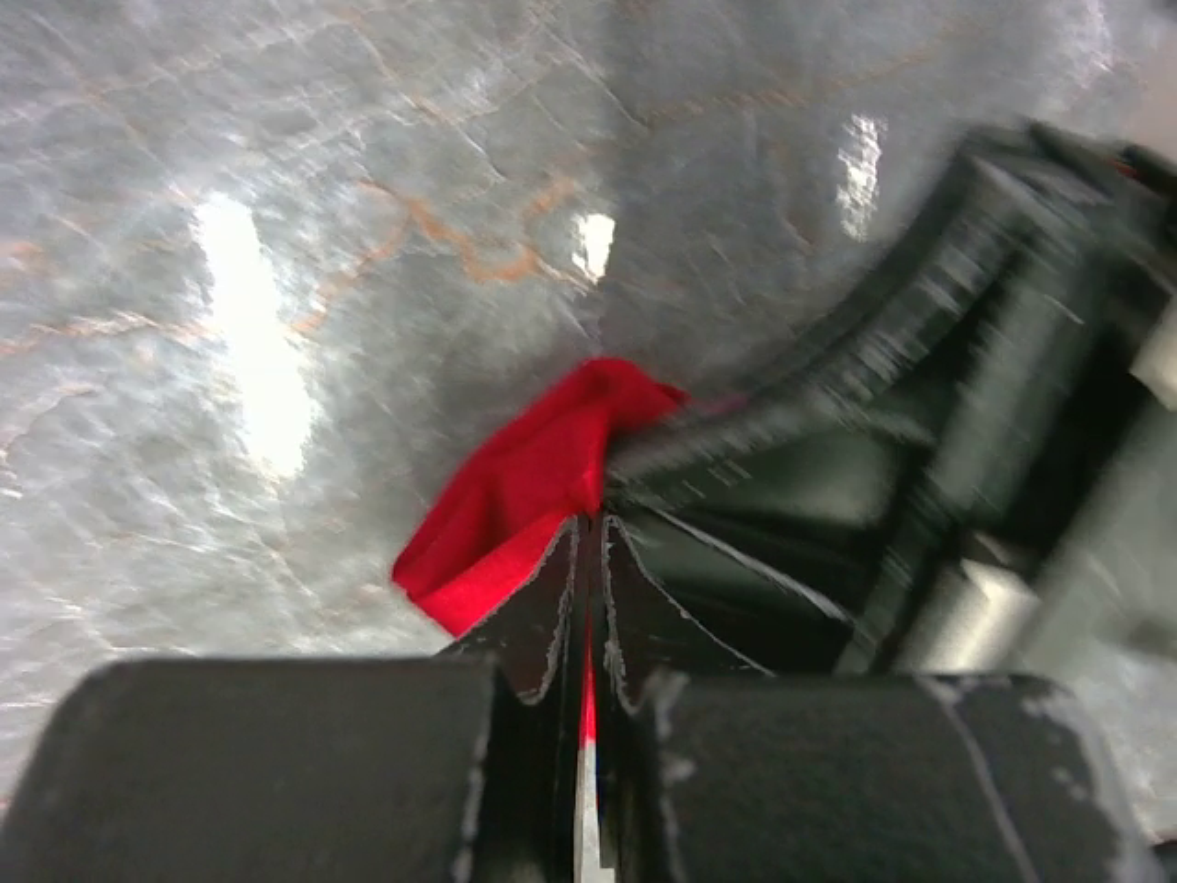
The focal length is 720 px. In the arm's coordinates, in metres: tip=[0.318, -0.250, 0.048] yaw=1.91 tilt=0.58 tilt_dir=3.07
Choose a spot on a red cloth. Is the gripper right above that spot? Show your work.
Red cloth: at (537, 473)
Spot straight below the gripper: (555, 468)
Error right in the image: about -0.009 m
Error up in the image: about 0.008 m
Image right, in the arm's axes = (cos(yaw), sin(yaw)) = (cos(1.91), sin(1.91)) = (-0.333, 0.943)
Image up, in the arm's axes = (-sin(yaw), cos(yaw)) = (-0.943, -0.333)
Move = error right * image right + error up * image up = -0.009 * (-0.333, 0.943) + 0.008 * (-0.943, -0.333) = (-0.005, -0.011) m
New position = tip + move = (0.318, -0.250) + (-0.005, -0.011) = (0.313, -0.261) m
Length of the move = sqrt((-0.005)^2 + (-0.011)^2) = 0.012 m
Lined up (within 0.02 m)? 0.012 < 0.02, so yes
